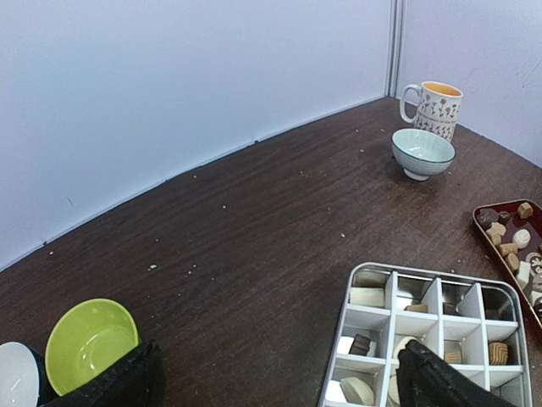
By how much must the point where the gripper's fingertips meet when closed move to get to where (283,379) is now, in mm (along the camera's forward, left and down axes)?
(141, -4, 103)

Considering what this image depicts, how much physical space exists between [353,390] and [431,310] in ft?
0.346

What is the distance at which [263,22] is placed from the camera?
1.522ft

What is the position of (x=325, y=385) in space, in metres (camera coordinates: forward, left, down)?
(0.184, -0.035, 0.129)

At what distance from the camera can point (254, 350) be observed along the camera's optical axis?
0.847ft

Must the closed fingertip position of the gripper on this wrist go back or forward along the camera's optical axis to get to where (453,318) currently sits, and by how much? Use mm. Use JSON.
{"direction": "forward", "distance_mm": 118}

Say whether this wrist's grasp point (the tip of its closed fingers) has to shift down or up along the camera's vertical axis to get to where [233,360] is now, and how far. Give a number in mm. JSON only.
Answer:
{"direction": "down", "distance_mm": 92}

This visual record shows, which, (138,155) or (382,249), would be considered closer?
(382,249)

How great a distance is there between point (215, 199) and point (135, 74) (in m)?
0.248

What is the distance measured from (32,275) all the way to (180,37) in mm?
461

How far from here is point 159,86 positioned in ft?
1.376

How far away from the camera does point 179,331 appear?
0.276 m

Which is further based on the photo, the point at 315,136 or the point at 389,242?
the point at 315,136

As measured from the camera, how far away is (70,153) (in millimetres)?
378

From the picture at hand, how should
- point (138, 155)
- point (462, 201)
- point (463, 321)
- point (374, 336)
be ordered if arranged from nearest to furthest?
point (463, 321), point (374, 336), point (462, 201), point (138, 155)

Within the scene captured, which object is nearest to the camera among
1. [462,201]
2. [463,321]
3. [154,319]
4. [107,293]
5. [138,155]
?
[463,321]

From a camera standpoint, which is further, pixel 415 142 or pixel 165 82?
pixel 415 142

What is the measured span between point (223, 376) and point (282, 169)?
1.137ft

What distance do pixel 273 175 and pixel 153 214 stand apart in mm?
209

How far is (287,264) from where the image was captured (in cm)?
33.7

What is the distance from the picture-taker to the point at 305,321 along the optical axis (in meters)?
0.279

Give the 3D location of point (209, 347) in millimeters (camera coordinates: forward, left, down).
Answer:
(262, 70, 137)

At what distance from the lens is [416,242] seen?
34.5cm

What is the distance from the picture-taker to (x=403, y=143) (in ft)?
1.489

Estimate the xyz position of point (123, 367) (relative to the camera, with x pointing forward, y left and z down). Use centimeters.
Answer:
(6.9, 4.7, 4.7)

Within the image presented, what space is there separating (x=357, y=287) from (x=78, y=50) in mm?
497

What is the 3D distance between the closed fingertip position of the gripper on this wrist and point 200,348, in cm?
20.5
